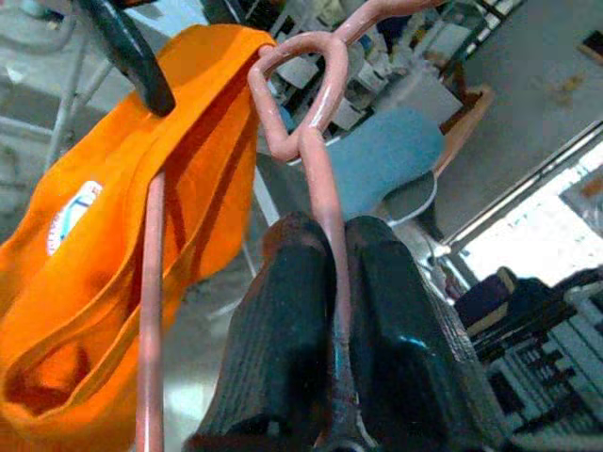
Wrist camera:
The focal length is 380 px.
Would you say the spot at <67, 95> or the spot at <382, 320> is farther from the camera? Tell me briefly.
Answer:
It would be the spot at <67, 95>.
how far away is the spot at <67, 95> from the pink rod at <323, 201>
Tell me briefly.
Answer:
approx 1038 millimetres
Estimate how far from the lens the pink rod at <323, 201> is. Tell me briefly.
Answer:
It's 92 millimetres away.
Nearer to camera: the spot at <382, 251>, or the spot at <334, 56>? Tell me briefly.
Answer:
That's the spot at <382, 251>.
